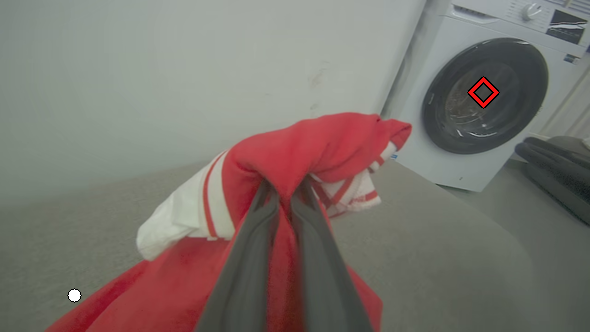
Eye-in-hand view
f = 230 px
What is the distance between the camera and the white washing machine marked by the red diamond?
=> 84.8 cm.
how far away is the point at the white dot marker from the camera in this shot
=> 18.5 cm.
